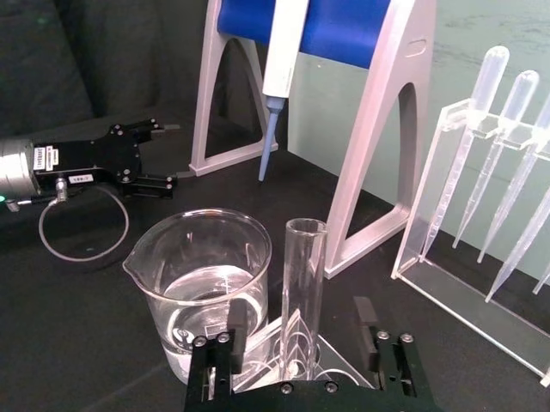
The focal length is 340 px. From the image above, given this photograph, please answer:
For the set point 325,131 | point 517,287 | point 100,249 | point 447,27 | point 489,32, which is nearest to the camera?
point 517,287

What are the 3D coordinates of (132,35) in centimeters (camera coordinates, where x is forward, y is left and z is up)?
(70.2, 29.6, 35.9)

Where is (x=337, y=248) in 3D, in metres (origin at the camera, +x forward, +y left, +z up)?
(0.354, -0.066, -0.044)

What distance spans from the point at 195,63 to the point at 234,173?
39.4cm

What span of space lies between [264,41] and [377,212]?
10.45 inches

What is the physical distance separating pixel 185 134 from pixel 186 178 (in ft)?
0.55

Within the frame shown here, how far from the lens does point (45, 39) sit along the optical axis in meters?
0.60

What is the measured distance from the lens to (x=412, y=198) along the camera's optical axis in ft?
1.35

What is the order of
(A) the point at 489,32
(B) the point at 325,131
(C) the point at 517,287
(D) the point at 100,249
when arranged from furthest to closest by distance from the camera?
1. (B) the point at 325,131
2. (A) the point at 489,32
3. (D) the point at 100,249
4. (C) the point at 517,287

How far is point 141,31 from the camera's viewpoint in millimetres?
707

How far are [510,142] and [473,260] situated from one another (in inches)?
7.07

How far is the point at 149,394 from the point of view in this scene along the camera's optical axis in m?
0.27

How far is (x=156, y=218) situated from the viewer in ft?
1.49

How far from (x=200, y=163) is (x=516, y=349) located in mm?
456

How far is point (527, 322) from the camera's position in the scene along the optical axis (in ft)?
1.03

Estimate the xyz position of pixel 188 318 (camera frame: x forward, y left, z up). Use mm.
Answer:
(211, 54, -70)

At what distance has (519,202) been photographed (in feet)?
2.04

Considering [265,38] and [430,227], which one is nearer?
[430,227]

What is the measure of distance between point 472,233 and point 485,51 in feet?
1.16

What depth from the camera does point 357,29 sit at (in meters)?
0.29

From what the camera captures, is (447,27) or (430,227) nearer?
(430,227)

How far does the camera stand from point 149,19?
70.2 centimetres

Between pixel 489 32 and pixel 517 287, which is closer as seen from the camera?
pixel 517 287
